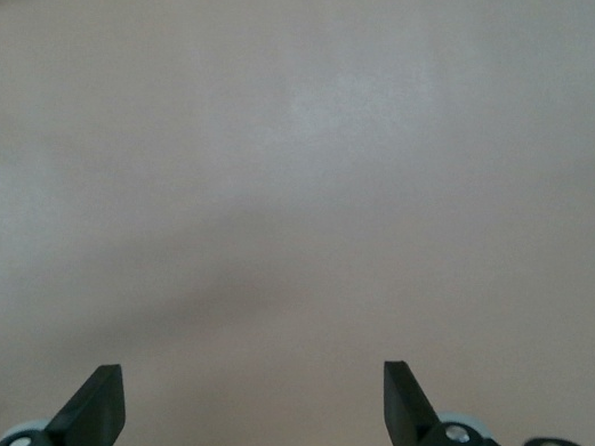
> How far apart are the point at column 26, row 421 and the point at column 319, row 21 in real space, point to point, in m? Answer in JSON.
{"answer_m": 0.720}
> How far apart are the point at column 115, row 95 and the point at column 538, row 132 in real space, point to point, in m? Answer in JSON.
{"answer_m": 0.592}
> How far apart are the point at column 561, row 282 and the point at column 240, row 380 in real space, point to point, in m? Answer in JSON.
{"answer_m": 0.492}
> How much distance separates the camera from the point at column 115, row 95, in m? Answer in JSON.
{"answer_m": 0.593}
